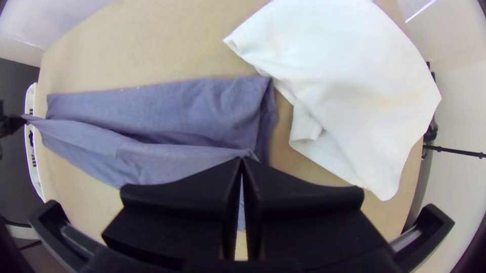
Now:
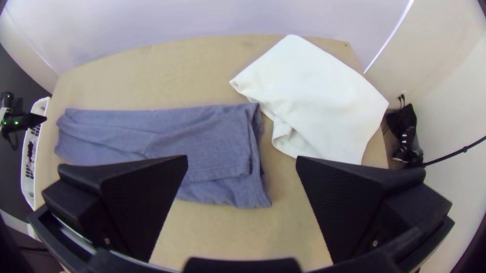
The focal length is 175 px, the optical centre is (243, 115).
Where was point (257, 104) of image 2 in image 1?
[270, 79]
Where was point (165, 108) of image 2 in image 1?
[138, 86]
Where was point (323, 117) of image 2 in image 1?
[368, 111]
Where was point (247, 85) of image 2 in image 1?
[252, 47]
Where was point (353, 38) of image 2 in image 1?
out of view
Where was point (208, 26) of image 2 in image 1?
out of view
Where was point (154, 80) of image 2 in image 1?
[123, 46]
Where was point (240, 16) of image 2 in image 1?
out of view
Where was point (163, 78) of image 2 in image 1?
[134, 41]
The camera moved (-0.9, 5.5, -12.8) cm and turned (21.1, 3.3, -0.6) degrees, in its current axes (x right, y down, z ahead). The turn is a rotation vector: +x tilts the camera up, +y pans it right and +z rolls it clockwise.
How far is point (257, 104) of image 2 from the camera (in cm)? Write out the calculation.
Match in image 1: (270, 79)
Lens distortion: small
Corrected for the turn = (270, 79) rotated by (-21.1, -3.3, 0.6) degrees = (260, 144)
Shift in y = 144 - 104 = 40 px
Pixels from centre = 144 - 115 = 29 px
Depth = (focal length * move down - pixels from centre * move ahead) / shift = (175 * 5.5 - 29 * (-12.8)) / 40 = (962.5 - (-371.2)) / 40 = 1333.7 / 40 = 33.3 cm
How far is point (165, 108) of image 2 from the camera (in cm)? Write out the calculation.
Match in image 1: (138, 86)
Lens distortion: too large to triangulate
Depth by eye ~ 35.8 cm
